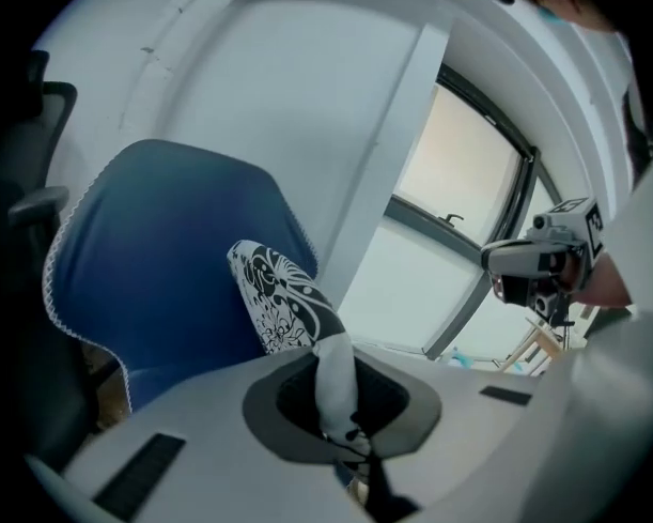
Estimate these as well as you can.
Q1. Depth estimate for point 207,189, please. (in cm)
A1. 20.7 cm

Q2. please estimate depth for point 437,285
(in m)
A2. 0.882 m

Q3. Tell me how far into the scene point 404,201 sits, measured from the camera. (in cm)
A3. 69.0 cm

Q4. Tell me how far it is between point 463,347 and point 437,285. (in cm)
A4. 79.0 cm

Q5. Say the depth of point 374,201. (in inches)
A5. 16.1 in

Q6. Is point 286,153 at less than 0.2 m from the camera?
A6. no

